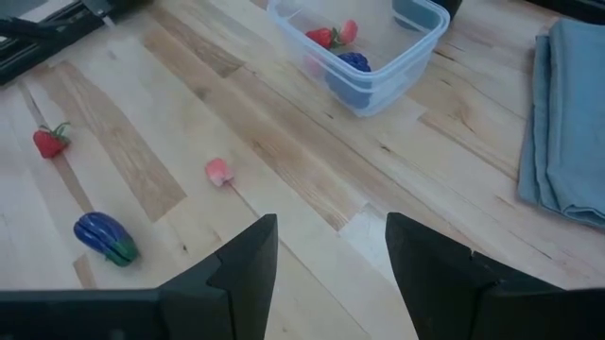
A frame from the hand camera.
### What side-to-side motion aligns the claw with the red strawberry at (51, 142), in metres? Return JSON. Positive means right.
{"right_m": -0.326}

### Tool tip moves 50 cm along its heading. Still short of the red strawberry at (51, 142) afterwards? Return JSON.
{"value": false}

